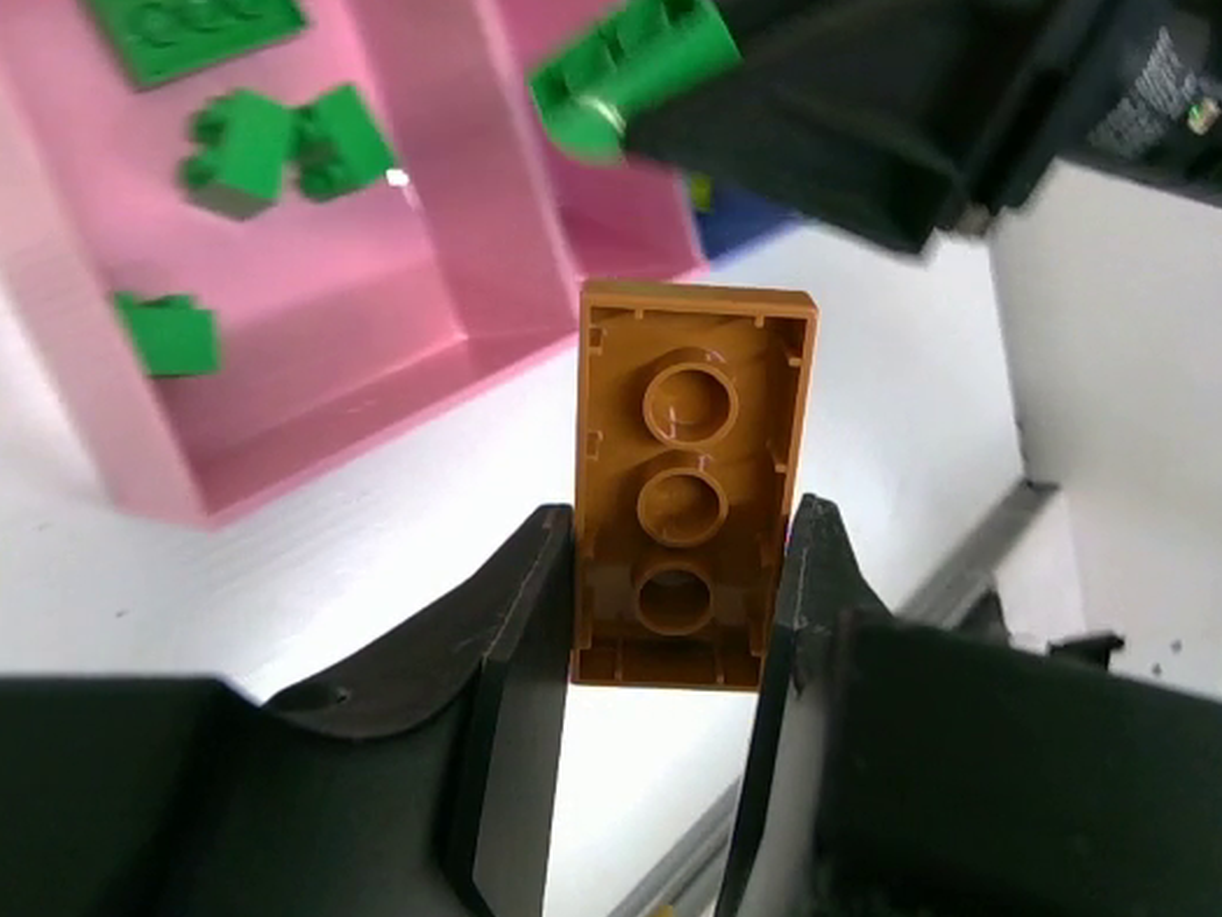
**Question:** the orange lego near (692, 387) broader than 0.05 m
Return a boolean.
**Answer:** false

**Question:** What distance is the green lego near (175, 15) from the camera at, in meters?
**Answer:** 0.285 m

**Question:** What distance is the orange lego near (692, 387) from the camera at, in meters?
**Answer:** 0.130 m

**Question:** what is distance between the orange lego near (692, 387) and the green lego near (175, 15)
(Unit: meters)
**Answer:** 0.252 m

